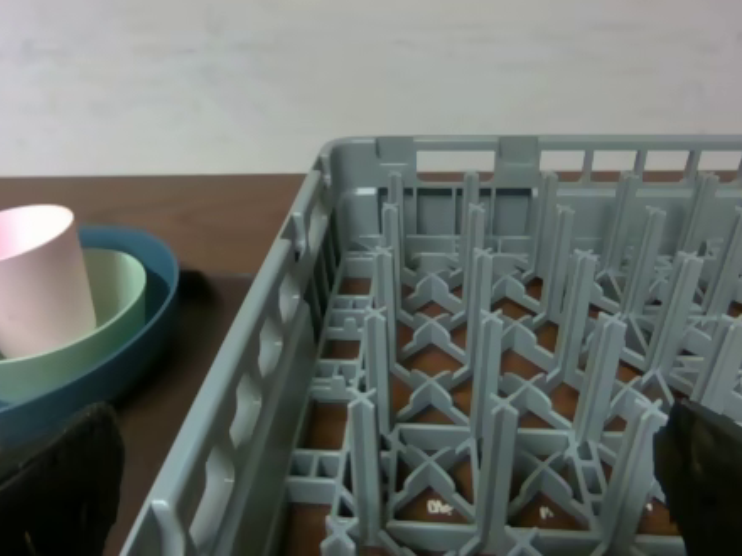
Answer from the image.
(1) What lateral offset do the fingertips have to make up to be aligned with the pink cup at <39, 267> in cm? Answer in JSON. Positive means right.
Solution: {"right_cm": -19.4}
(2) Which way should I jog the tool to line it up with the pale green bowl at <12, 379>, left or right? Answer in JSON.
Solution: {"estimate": "left"}
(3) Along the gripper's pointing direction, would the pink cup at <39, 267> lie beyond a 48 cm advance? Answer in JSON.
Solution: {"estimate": false}
